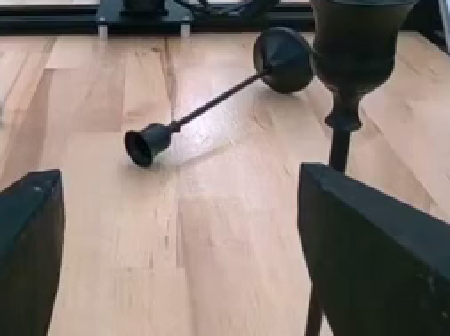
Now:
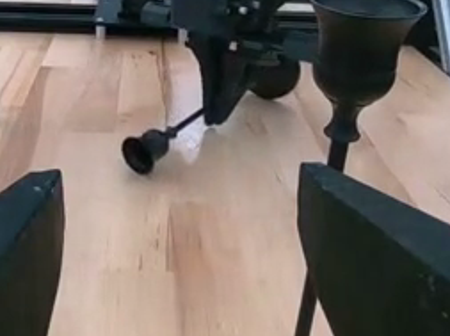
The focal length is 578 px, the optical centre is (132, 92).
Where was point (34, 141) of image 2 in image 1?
[41, 144]
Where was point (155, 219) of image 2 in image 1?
[164, 217]
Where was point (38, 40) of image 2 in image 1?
[41, 42]
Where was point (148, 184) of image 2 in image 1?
[156, 182]
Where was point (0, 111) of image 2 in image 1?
[6, 114]
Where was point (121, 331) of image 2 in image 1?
[134, 329]
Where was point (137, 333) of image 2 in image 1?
[150, 331]
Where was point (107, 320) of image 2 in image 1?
[120, 319]
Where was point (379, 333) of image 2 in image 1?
on the gripper
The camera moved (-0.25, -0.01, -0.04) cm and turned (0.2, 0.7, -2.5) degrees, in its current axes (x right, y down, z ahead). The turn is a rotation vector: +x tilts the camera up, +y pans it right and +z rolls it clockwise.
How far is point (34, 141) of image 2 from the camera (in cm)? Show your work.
Match in image 1: (41, 144)
Lens distortion: small
Corrected for the turn = (41, 144) rotated by (-0.2, -0.7, 2.5) degrees = (31, 142)
Disparity in x = 31 − 34 = -3 px, too small to triangulate
Estimated depth ≈ 49.5 cm
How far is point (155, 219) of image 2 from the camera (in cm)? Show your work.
Match in image 1: (164, 217)
Lens distortion: small
Corrected for the turn = (164, 217) rotated by (-0.2, -0.7, 2.5) degrees = (151, 220)
Disparity in x = 151 − 155 = -4 px, too small to triangulate
Estimated depth ≈ 40.0 cm
